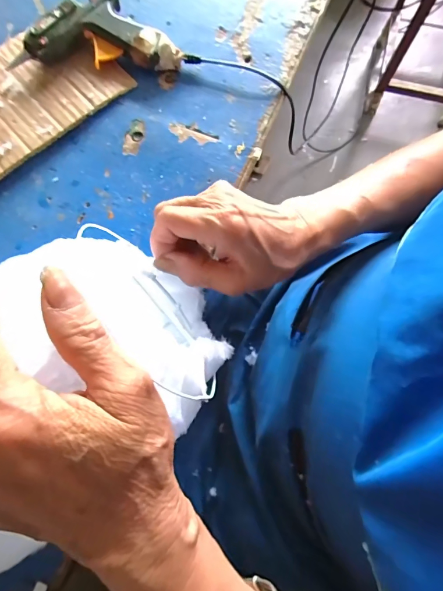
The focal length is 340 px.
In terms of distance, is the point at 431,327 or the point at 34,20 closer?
the point at 431,327

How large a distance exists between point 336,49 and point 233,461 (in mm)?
1376

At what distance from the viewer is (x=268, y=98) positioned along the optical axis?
350mm

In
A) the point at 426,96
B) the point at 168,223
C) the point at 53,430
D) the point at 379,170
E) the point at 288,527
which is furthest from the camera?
the point at 426,96

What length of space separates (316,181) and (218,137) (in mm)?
858

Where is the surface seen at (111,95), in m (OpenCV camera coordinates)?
(-0.113, -0.205, 0.342)

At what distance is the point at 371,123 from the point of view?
1097 millimetres

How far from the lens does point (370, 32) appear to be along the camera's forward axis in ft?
3.772

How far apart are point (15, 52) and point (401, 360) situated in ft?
1.527

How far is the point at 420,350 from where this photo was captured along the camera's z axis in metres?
0.163

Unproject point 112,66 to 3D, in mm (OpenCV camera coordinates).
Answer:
(-115, -241, 348)

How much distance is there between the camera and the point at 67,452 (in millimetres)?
124

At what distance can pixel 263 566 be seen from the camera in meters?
0.350

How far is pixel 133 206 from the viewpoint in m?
0.323

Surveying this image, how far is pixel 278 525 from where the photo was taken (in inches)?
13.30

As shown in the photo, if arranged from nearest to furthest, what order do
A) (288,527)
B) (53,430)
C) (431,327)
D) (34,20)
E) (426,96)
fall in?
1. (53,430)
2. (431,327)
3. (288,527)
4. (34,20)
5. (426,96)

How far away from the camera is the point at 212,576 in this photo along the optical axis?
0.506 feet

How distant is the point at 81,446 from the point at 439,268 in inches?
6.88

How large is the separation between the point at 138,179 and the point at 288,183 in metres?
0.864

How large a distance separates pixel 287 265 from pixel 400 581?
168 millimetres

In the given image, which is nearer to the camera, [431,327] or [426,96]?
[431,327]

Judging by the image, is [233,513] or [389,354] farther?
[233,513]

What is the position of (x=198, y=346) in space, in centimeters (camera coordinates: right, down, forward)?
(-1.4, 3.1, 21.7)
